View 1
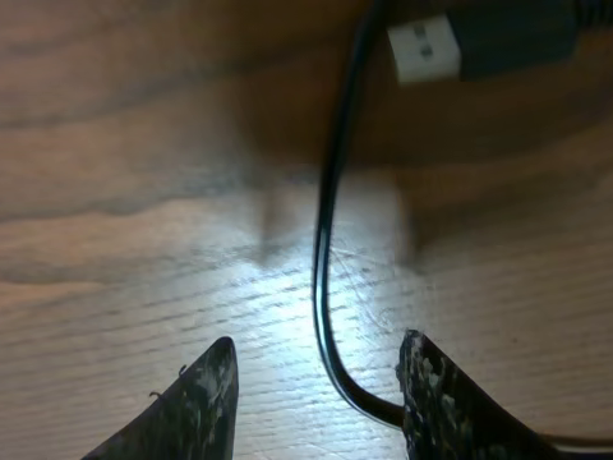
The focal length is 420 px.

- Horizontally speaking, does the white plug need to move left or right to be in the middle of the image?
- left
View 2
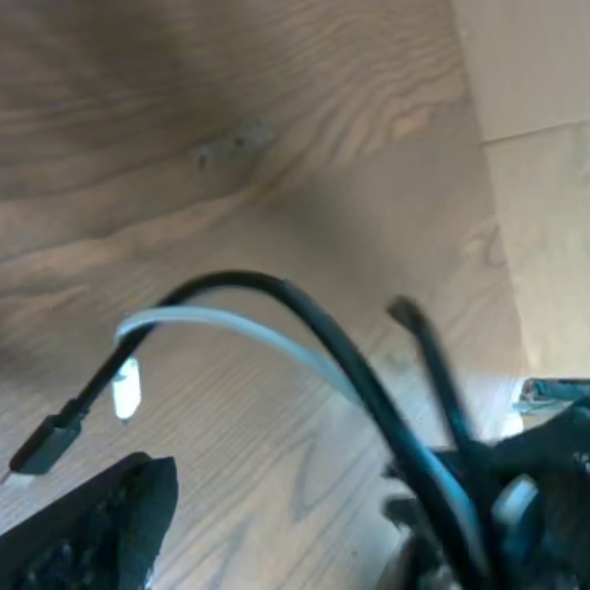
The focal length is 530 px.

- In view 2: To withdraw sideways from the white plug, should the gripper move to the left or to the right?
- right
